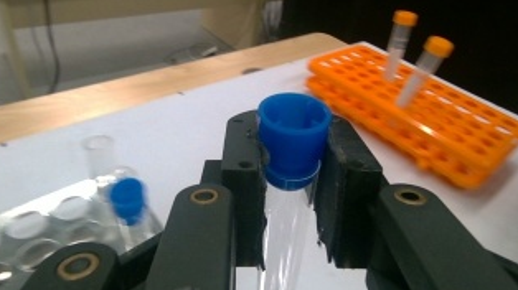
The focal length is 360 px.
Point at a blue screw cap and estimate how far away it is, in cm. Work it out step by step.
Pixel: (294, 114)
Edge pixels: (294, 94), (294, 188)
Size in pixels = 188 - 94 = 94 px
Actual size ~ 2.7 cm
Depth = focal length * actual size / size in pixels = 360 * 2.7 / 94 = 10.3 cm
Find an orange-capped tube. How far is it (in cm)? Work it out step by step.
Pixel: (437, 46)
Edge pixels: (408, 105), (442, 39)
Size in pixels = sqrt((442 - 408)**2 + (105 - 39)**2) = 74 px
Actual size ~ 7.7 cm
Depth = focal length * actual size / size in pixels = 360 * 7.7 / 74 = 37.5 cm
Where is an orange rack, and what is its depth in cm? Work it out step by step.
Pixel: (459, 135)
Edge pixels: (312, 61), (501, 161)
Size in pixels = sqrt((501 - 312)**2 + (161 - 61)**2) = 214 px
Actual size ~ 23.8 cm
Depth = focal length * actual size / size in pixels = 360 * 23.8 / 214 = 40.0 cm
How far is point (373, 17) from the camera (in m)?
1.301
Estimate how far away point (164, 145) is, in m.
0.374
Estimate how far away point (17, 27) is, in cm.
134.2
